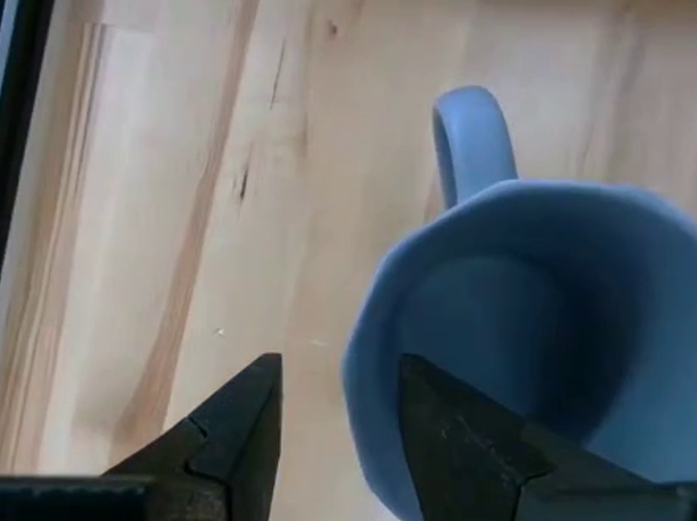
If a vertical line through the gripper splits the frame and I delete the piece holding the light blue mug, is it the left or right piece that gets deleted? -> right
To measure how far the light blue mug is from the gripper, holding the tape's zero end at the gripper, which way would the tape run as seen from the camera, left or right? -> right
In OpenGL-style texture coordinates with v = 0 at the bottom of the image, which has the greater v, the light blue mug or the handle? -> the handle
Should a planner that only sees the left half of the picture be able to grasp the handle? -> no
